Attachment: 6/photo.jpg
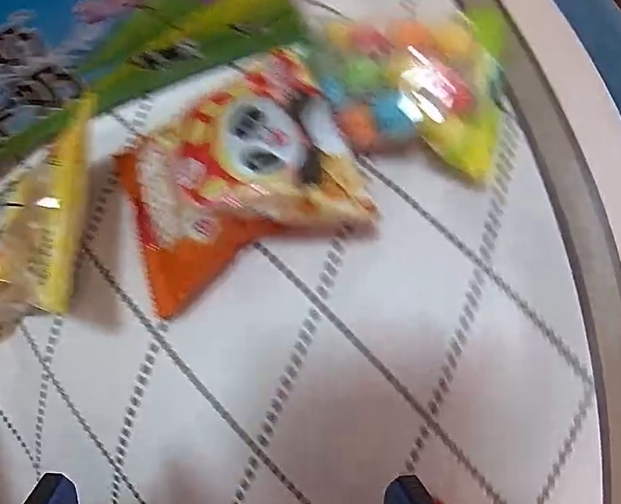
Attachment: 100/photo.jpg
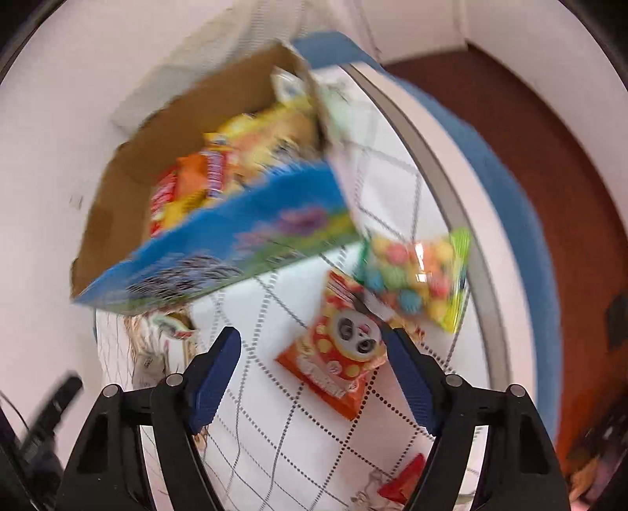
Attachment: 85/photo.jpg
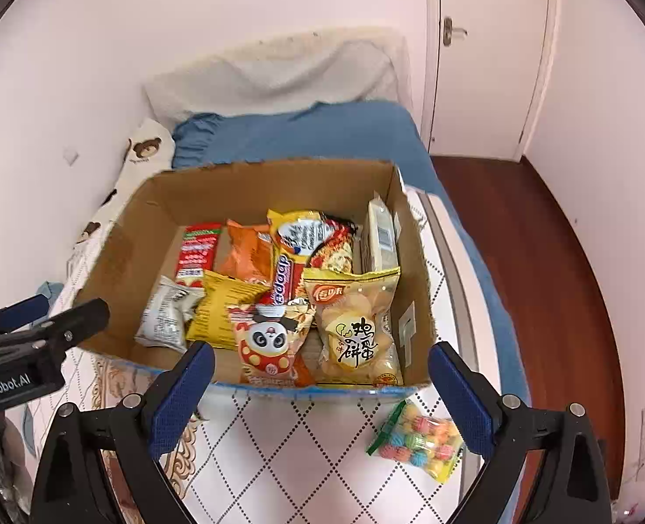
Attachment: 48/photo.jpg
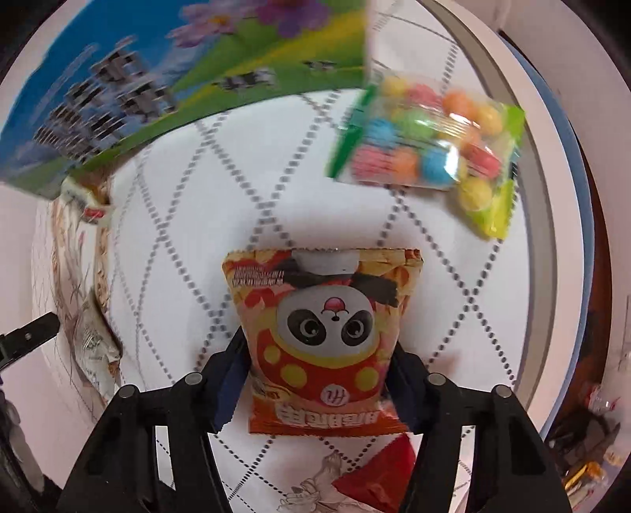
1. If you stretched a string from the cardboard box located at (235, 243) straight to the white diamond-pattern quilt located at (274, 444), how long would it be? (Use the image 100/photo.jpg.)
196 mm
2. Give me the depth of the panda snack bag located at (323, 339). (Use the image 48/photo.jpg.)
78 mm
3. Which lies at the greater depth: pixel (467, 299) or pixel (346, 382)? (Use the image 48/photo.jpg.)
pixel (467, 299)
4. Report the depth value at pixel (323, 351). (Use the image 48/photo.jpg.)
79 mm
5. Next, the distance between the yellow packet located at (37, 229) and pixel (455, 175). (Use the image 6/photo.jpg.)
158 mm
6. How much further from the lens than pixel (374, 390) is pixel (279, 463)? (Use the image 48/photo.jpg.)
49 mm
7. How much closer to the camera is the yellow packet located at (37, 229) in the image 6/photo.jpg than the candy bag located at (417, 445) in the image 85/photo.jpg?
28 mm
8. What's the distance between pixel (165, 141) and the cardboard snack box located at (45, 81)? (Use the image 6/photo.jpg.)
71 mm
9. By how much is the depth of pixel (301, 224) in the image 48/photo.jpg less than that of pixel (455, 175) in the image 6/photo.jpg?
43 mm
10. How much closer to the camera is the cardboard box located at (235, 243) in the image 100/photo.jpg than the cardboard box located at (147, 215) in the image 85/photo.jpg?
164 mm
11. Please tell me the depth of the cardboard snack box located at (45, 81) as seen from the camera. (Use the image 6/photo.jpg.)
193 mm
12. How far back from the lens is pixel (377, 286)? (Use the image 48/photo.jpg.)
78 mm
